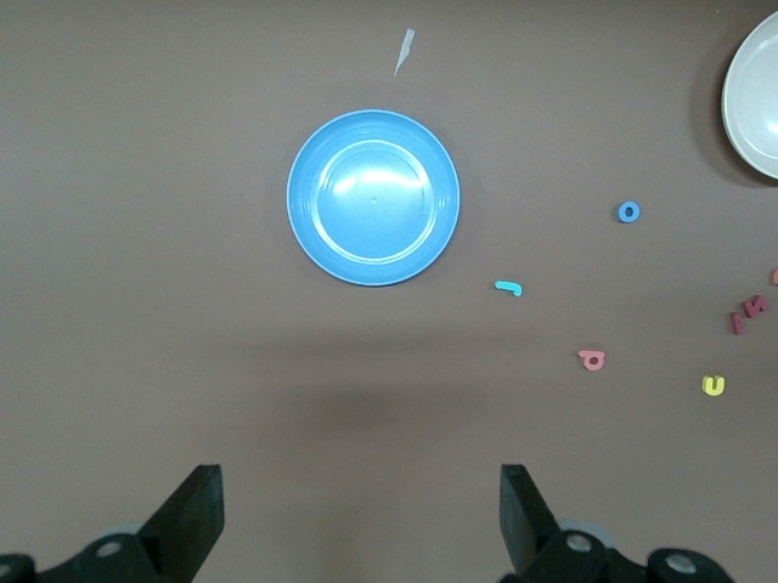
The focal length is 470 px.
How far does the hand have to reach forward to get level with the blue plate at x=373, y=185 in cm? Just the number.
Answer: 40.5
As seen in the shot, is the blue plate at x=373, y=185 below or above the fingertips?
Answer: above
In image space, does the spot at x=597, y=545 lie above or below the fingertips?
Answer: below
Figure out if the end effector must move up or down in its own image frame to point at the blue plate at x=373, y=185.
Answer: up
